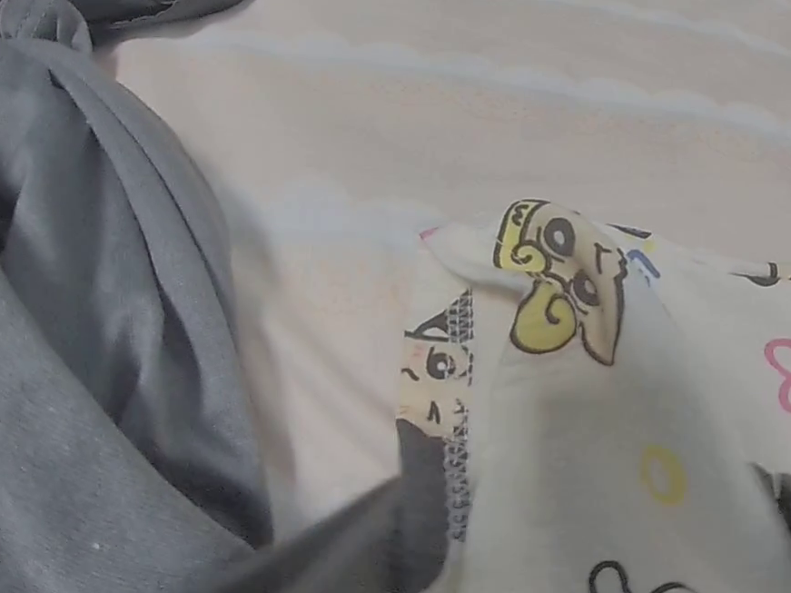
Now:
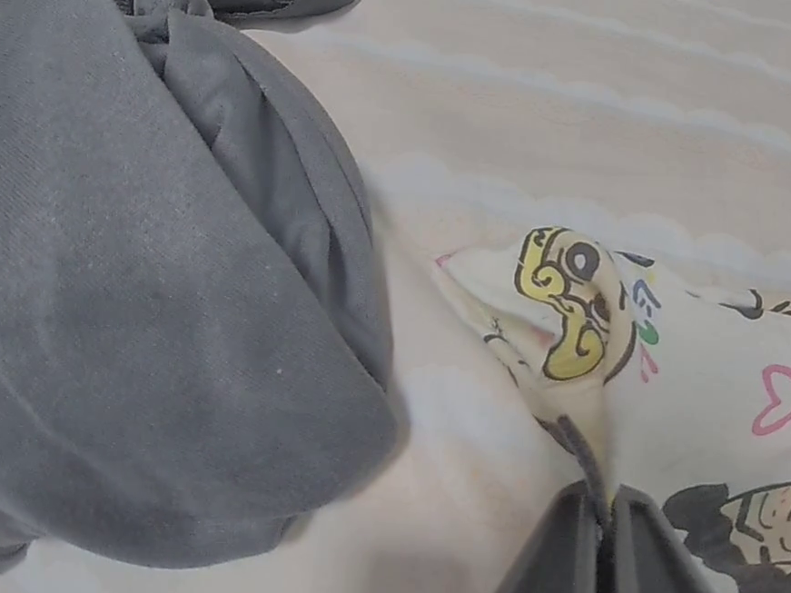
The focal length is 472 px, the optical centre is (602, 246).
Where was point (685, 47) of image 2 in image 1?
[646, 17]
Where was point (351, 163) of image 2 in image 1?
[207, 208]
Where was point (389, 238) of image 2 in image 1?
[272, 296]
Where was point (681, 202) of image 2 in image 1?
[649, 212]
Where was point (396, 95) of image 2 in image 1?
[293, 102]
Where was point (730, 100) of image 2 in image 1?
[702, 76]
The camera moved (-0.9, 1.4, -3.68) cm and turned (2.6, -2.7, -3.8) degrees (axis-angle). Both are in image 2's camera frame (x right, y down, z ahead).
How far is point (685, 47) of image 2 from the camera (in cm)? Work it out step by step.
In image 1: (646, 17)
Lens distortion: too large to triangulate
Depth by eye ≈ 26.5 cm
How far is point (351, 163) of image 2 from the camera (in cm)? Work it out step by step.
In image 1: (207, 208)
Lens distortion: too large to triangulate
Depth by eye ≈ 12.6 cm
